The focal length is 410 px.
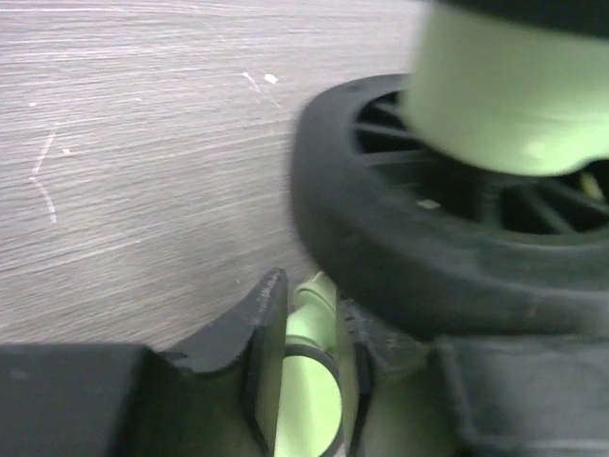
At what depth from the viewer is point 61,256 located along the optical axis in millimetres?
212

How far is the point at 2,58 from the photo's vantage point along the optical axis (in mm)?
243

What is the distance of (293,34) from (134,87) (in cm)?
14.6

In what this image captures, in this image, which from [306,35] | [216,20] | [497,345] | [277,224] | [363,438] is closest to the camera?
[497,345]

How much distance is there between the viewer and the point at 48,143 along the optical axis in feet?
0.764

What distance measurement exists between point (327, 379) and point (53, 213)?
0.543 feet

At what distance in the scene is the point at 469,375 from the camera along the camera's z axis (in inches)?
1.25

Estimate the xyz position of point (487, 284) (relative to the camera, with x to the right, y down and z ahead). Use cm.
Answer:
(2.8, 0.8, 6.1)

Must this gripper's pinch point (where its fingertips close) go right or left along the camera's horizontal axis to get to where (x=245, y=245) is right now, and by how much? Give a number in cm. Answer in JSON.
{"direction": "left", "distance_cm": 3.8}

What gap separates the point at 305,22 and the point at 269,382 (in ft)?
1.140

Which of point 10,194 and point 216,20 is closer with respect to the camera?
point 10,194

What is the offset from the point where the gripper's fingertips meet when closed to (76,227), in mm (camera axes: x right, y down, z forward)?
(-123, -20, 71)

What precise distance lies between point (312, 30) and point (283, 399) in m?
0.306

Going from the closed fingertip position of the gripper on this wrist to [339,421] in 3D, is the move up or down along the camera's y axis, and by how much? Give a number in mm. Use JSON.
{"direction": "down", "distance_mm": 67}

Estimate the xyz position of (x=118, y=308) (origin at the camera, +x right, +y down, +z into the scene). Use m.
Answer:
(-0.095, 0.041, 0.212)

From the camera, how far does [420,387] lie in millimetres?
38

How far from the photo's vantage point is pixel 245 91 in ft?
0.986

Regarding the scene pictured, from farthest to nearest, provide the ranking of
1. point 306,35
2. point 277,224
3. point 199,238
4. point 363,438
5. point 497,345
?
point 306,35
point 277,224
point 199,238
point 363,438
point 497,345

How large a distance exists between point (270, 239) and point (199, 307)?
61mm

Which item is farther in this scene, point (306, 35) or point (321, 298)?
point (306, 35)

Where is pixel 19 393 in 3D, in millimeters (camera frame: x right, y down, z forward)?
(-22, 13, 32)

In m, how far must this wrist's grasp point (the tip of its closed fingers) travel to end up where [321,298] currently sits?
0.058

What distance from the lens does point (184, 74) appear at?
28.7cm

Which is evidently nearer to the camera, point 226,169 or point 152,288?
point 152,288

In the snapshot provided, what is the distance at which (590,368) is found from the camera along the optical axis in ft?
0.104

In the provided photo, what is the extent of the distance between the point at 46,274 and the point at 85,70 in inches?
5.25

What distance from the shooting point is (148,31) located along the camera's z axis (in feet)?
0.955
